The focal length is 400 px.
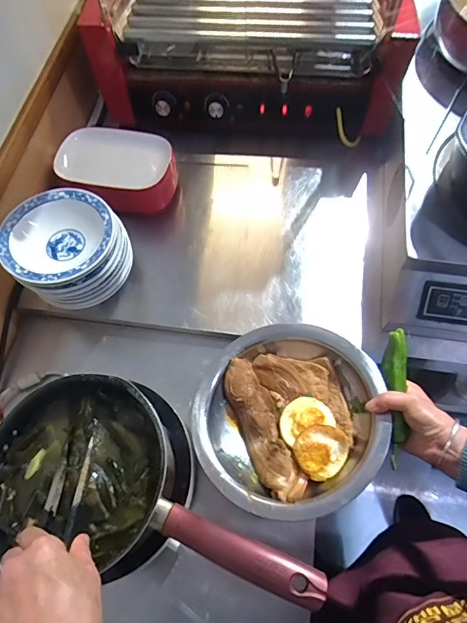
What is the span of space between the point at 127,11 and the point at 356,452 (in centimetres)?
84.5

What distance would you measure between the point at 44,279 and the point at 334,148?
1.993 ft

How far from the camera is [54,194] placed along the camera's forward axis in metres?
0.626

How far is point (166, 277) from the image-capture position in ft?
2.553

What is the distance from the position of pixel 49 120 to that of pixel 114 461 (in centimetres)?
65.0

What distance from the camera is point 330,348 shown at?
1.967ft

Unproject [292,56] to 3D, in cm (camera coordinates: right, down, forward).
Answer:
(10.7, -46.3, 72.6)

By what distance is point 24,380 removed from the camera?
2.135 feet

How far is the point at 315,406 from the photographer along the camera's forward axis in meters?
0.568

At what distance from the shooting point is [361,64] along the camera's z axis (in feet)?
2.396

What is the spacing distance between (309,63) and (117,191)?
43.7cm

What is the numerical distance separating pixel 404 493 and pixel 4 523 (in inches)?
45.97

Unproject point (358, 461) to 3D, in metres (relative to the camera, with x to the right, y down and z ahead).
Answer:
(0.169, 0.201, 0.547)

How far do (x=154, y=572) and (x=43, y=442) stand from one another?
227 mm

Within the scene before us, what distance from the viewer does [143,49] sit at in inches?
29.23

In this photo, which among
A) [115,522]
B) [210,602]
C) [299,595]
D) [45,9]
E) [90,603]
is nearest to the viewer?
[90,603]

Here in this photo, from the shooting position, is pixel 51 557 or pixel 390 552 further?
pixel 390 552

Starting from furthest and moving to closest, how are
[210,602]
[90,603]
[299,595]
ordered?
[210,602], [299,595], [90,603]

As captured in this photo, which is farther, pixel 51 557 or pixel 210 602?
pixel 210 602

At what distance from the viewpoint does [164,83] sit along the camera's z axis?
0.763 m

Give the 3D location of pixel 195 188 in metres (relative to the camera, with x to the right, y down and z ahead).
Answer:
(-0.079, -0.259, 0.846)

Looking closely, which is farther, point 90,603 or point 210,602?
point 210,602

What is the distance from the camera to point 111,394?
501mm
